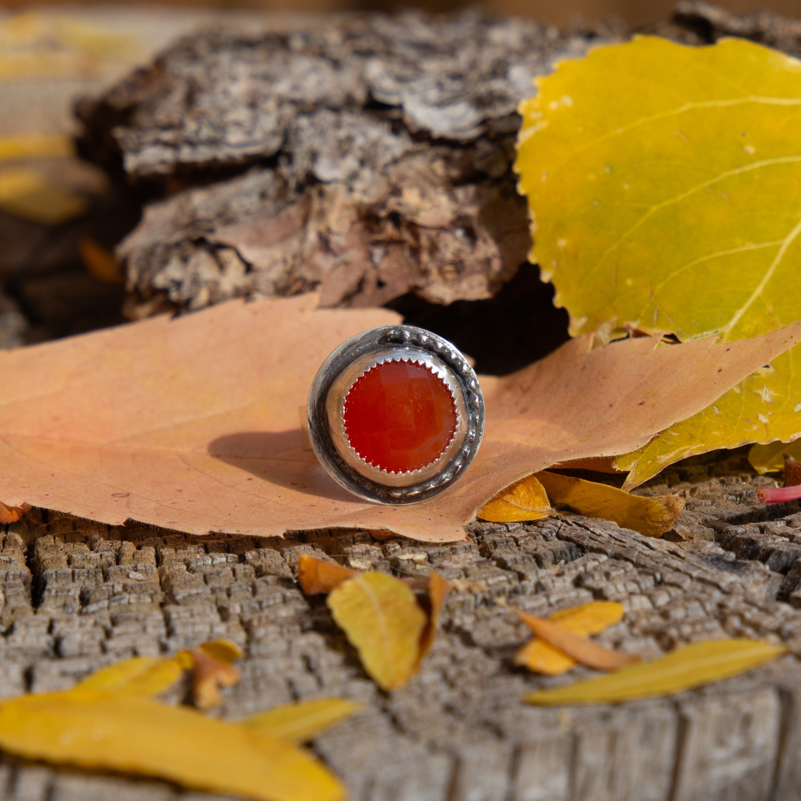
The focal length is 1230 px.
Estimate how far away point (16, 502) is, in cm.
11.9
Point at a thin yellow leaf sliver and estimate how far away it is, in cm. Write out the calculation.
Pixel: (666, 673)
Opposite edges: (525, 699), (782, 646)
Size in pixels = sqrt((782 - 525)**2 + (699 - 646)**2) = 262 px
Real size ~ 2.0 cm
Distance = focal length * real size / size in pixels = 1230 * 2.0 / 262 = 9.4 cm
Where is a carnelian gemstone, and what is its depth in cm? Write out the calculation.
Pixel: (400, 416)
Opposite edges: (345, 403), (455, 429)
Size in pixels = sqrt((455 - 345)**2 + (429 - 403)**2) = 113 px
Real size ~ 1.1 cm
Distance = focal length * real size / size in pixels = 1230 * 1.1 / 113 = 12.0 cm
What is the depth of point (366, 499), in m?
0.125
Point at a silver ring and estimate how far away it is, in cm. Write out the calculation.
Pixel: (362, 416)
Opposite edges: (376, 501), (413, 327)
Size in pixels = sqrt((413 - 376)**2 + (501 - 327)**2) = 178 px
Real size ~ 1.8 cm
Distance = focal length * real size / size in pixels = 1230 * 1.8 / 178 = 12.4 cm
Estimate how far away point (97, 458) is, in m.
0.130
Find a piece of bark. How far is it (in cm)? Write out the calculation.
Pixel: (332, 159)
Opposite edges: (87, 151), (612, 35)
Size in pixels = sqrt((612 - 87)**2 + (151 - 35)**2) = 538 px
Real size ~ 7.3 cm
Distance = focal length * real size / size in pixels = 1230 * 7.3 / 538 = 16.7 cm
